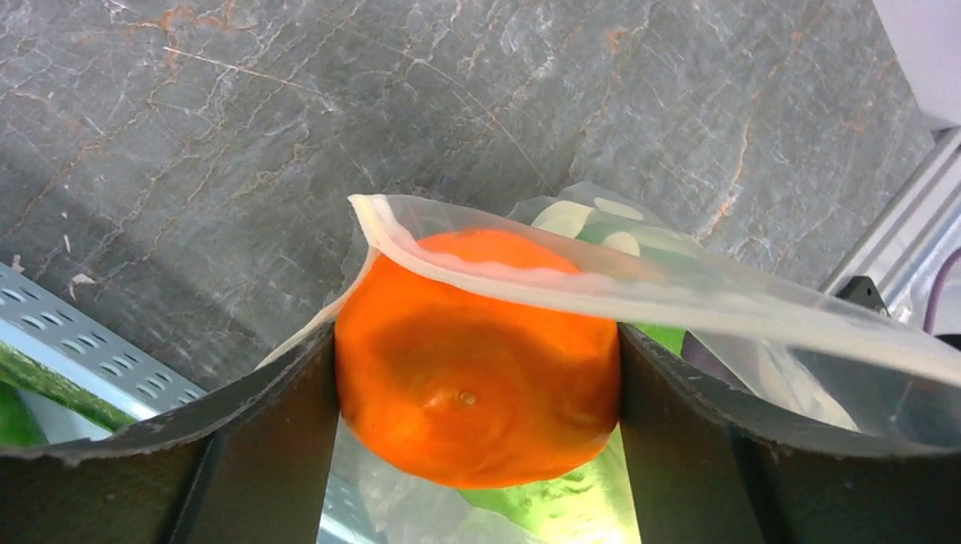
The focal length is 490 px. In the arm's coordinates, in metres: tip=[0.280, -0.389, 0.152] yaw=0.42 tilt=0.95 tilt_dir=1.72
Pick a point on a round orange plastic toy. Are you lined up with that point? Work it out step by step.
Round orange plastic toy: at (478, 376)
Spot straight below the gripper: (481, 334)
Offset right in the image ~ -0.011 m
Offset up in the image ~ -0.007 m
Image right, in the arm's axes = (cos(yaw), sin(yaw)) = (cos(0.42), sin(0.42)) = (0.913, 0.408)
Image up, in the arm's axes = (-sin(yaw), cos(yaw)) = (-0.408, 0.913)
Move = offset right * image right + offset up * image up = -0.011 * (0.913, 0.408) + (-0.007) * (-0.408, 0.913) = (-0.007, -0.011) m
Target = tip + move = (0.280, -0.389) + (-0.007, -0.011) = (0.273, -0.400) m
Length of the move = sqrt((-0.007)**2 + (-0.011)**2) = 0.013 m
Lined up (within 0.02 m)? 0.013 < 0.02, so yes
